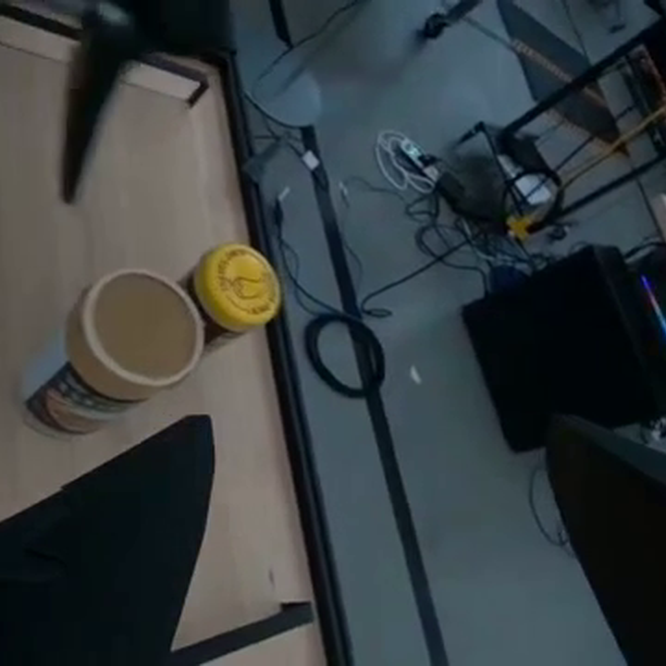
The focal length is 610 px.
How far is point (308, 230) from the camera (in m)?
1.928
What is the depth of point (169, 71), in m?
0.468
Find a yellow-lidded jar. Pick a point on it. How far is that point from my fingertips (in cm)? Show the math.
Where the fingertips would meet: at (382, 438), depth ≈ 10.9 cm
Yellow-lidded jar: at (234, 287), depth ≈ 32.4 cm
Forward = object depth − fingertip depth = 32.4 − 10.9 = 21.5 cm
Right of the fingertips ≈ -5.9 cm
Down from the fingertips ≈ -4.4 cm
Straight-line distance = √(forward² + right² + down²) = √(21.5² + (-5.9)² + (-4.4)²) = 22.7 cm
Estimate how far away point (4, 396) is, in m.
0.333
